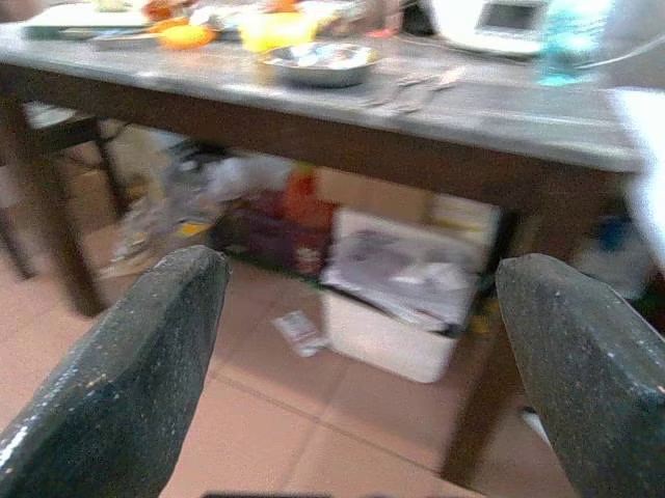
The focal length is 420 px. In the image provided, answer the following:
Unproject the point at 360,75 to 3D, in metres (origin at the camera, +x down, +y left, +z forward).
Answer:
(-0.219, -0.036, 0.552)

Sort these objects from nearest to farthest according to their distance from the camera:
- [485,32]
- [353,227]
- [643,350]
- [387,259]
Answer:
[643,350], [485,32], [387,259], [353,227]

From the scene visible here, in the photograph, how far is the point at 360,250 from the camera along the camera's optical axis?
40.37 inches

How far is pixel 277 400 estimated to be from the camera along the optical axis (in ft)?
3.217

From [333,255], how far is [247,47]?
0.483 meters

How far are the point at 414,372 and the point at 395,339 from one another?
11.6cm

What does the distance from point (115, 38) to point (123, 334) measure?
829 millimetres

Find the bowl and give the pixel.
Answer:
[317,61]

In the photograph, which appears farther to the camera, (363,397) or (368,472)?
(363,397)

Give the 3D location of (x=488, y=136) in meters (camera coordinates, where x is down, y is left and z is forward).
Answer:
(-0.109, -0.161, 0.433)

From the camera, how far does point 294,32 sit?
2.086 feet

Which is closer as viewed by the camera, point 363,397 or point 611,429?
point 611,429

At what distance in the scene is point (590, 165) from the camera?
1.352 feet

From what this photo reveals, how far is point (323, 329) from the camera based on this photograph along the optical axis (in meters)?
1.174

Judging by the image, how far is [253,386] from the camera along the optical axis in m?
1.010

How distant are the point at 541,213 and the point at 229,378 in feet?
2.701

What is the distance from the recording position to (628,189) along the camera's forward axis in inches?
16.52

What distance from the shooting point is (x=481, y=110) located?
1.627 feet
